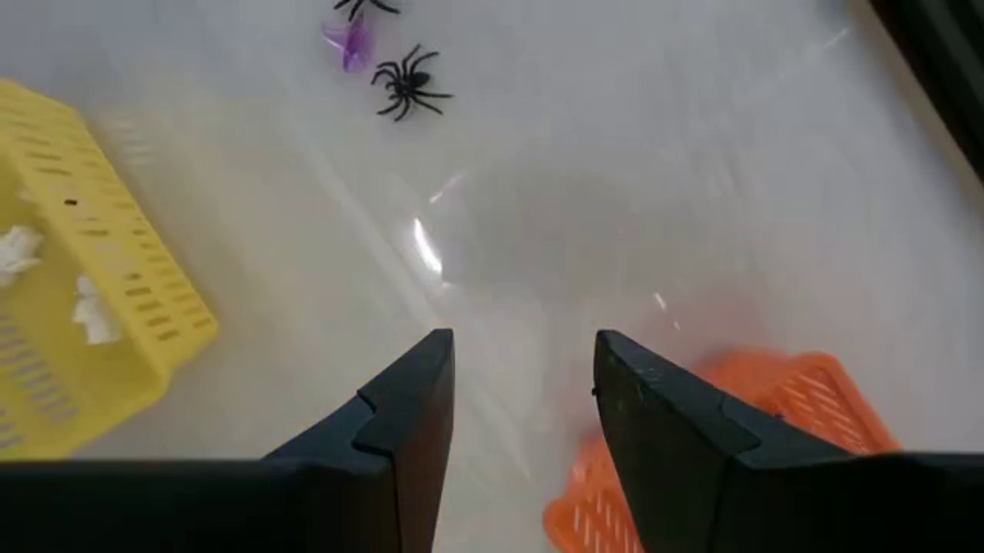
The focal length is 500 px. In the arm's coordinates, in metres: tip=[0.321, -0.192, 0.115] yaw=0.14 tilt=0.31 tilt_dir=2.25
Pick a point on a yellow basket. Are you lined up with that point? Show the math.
Yellow basket: at (77, 386)
Going straight down, the gripper lands at: (554, 290)
Error right in the picture ≈ -0.236 m
Error up in the picture ≈ -0.052 m
Picture right, in the arm's axes = (cos(yaw), sin(yaw)) = (cos(0.14), sin(0.14)) = (0.990, 0.140)
Picture up, in the arm's axes = (-sin(yaw), cos(yaw)) = (-0.140, 0.990)
Move = error right × picture right + error up × picture up = -0.236 × (0.990, 0.140) + (-0.052) × (-0.140, 0.990) = (-0.226, -0.085) m
New position = tip + move = (0.321, -0.192) + (-0.226, -0.085) = (0.095, -0.277) m
Distance to move = √((-0.226)² + (-0.085)²) = 0.241 m
Lined up (within 0.02 m)? 0.241 ≥ 0.02, so no
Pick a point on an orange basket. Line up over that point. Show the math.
Orange basket: at (801, 389)
Going straight down, the gripper lands at: (554, 290)
Error right in the picture ≈ 0.094 m
Error up in the picture ≈ -0.033 m
Picture right, in the arm's axes = (cos(yaw), sin(yaw)) = (cos(0.14), sin(0.14)) = (0.990, 0.140)
Picture up, in the arm's axes = (-sin(yaw), cos(yaw)) = (-0.140, 0.990)
Move = error right × picture right + error up × picture up = 0.094 × (0.990, 0.140) + (-0.033) × (-0.140, 0.990) = (0.098, -0.020) m
New position = tip + move = (0.321, -0.192) + (0.098, -0.020) = (0.419, -0.212) m
Distance to move = √(0.098² + (-0.020)²) = 0.100 m
Lined up before the move (within 0.02 m)? 0.100 ≥ 0.02, so no
